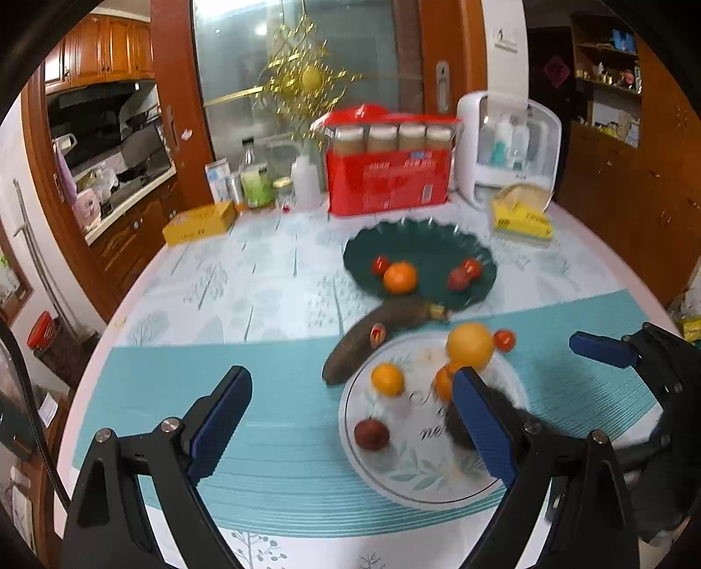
Question: How much distance separates the camera from point (394,173) (centimeters)? Roughly is fine.
Answer: About 51 centimetres from the camera.

Question: What's the camera-distance offset of point (431,106) beyond point (383,126) (centimeters)? Roughly is fine.
Answer: 12 centimetres.

Question: Which one is less deep in the scene, point (381,400) or point (446,236)?
Answer: The closer one is point (381,400).

Question: How much distance lies between point (523,369) and point (381,400), point to point (centimeters)? Roughly is fine.
Answer: 17 centimetres

Question: Need depth of point (523,369) from the camera. In centimeters, please. Roughly is fine.
Answer: Estimated at 26 centimetres.

Question: Is point (541,331) less than 21 centimetres from the camera?
Answer: No.

